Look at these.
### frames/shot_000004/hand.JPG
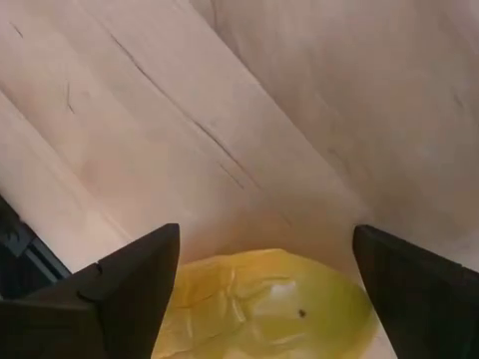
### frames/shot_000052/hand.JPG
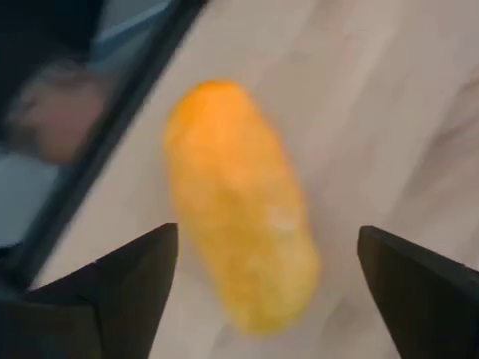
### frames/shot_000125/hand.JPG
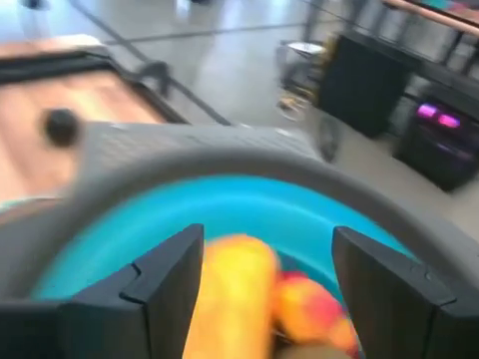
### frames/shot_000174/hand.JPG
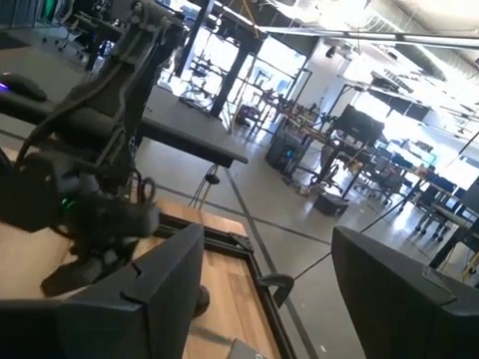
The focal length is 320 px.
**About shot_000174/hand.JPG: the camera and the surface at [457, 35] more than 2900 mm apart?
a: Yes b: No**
a: Yes

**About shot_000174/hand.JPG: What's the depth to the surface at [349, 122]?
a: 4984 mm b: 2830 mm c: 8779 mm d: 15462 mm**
a: 4984 mm

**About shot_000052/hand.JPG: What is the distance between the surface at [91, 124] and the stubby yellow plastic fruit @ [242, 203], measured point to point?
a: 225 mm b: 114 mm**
b: 114 mm

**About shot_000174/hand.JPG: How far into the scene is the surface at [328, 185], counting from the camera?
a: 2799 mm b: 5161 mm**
b: 5161 mm

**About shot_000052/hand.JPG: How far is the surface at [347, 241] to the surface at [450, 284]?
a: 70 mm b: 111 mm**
b: 111 mm

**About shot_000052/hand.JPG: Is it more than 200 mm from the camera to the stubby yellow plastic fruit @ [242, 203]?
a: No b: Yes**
a: No

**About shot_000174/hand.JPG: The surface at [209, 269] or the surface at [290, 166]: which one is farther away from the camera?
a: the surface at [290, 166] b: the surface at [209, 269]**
a: the surface at [290, 166]

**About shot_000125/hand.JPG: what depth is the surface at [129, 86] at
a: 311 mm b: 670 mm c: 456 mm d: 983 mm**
b: 670 mm

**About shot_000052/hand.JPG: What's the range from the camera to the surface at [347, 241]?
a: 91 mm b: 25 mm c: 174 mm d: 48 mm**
c: 174 mm

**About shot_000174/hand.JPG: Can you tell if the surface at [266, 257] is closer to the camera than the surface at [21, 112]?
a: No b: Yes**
a: No

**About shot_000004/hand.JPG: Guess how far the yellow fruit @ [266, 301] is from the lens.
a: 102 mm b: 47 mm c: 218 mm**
a: 102 mm

